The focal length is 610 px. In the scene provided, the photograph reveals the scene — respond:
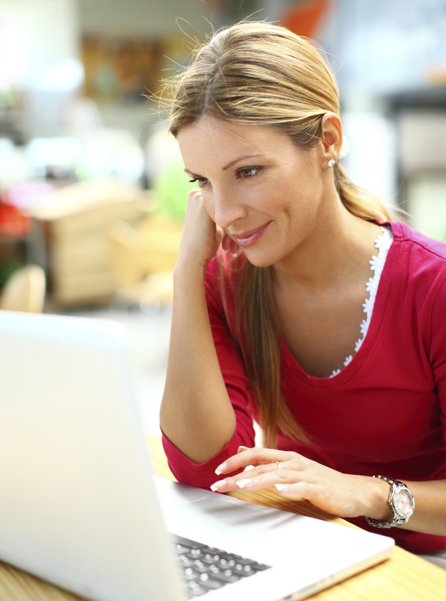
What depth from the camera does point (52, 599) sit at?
56 cm

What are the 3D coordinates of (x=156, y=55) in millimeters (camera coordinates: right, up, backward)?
(-877, 3244, -8141)

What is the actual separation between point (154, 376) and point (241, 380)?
2690 millimetres

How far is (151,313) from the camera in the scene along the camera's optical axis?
4.93 metres

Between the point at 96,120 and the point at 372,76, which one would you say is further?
the point at 96,120

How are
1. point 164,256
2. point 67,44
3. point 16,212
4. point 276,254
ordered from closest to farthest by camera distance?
1. point 276,254
2. point 164,256
3. point 16,212
4. point 67,44

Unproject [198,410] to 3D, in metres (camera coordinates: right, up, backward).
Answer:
(-0.04, -0.16, -0.88)

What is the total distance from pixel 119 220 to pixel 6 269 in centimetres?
111

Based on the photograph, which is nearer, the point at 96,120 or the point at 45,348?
the point at 45,348

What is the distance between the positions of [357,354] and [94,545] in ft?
1.78

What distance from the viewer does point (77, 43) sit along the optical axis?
754 centimetres

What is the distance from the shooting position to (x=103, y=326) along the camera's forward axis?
1.40ft

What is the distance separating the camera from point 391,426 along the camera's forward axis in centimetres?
96

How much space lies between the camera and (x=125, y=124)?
7629mm

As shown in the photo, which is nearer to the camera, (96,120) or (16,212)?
(16,212)

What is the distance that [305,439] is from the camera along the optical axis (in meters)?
1.04

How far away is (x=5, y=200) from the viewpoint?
5719 millimetres

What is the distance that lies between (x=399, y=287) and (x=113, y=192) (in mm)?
5272

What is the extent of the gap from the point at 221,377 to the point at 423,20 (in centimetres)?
378

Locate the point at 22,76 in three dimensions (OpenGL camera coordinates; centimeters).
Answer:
(-222, 249, -682)

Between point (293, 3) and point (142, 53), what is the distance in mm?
3143

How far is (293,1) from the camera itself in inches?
216

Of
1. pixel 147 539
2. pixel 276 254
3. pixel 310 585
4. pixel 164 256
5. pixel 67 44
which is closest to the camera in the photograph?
pixel 147 539
